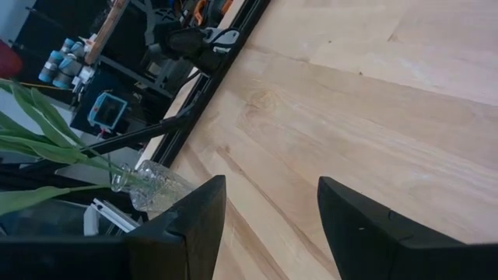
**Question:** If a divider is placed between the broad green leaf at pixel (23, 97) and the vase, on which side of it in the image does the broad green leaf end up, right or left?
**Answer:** Left.

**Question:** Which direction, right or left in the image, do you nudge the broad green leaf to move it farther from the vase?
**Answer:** Left.

